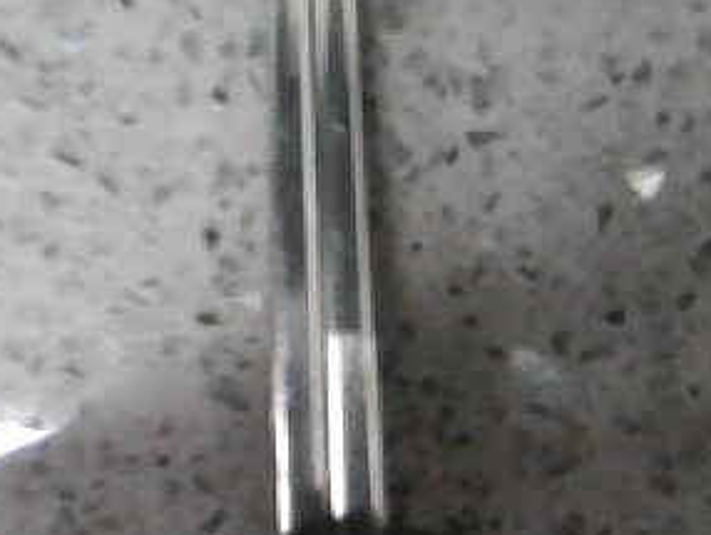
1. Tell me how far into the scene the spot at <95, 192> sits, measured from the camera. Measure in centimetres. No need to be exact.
~12 centimetres
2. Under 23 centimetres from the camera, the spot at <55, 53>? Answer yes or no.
yes
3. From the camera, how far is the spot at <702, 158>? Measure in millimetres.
~125 millimetres
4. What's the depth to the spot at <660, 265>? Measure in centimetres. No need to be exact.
~13 centimetres
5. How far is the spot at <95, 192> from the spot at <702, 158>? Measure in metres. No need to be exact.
~0.06 metres
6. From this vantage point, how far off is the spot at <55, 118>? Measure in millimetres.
~123 millimetres
